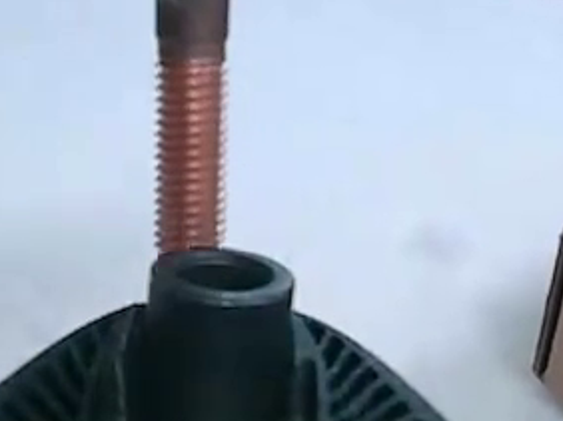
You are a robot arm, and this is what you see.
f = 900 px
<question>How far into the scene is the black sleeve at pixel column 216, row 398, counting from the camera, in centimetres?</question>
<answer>Roughly 11.7 cm.</answer>
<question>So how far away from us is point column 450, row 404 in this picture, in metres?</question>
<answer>Somewhere near 0.211 m.</answer>
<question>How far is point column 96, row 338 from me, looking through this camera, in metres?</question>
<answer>The depth is 0.121 m.</answer>
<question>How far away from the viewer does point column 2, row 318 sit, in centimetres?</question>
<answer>Approximately 22.9 cm.</answer>
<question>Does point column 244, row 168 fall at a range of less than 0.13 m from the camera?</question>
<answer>Nope</answer>
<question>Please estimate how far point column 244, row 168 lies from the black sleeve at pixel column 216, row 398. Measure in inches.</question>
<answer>Best guess: 7.1 in.</answer>
